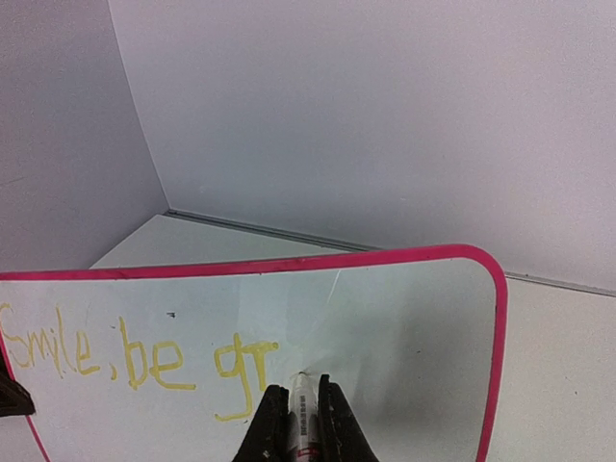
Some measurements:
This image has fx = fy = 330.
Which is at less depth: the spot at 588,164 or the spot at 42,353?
the spot at 42,353

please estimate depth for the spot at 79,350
17.9 centimetres

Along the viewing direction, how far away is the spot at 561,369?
29.5 centimetres

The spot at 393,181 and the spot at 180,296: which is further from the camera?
the spot at 393,181

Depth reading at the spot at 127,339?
17.2 centimetres

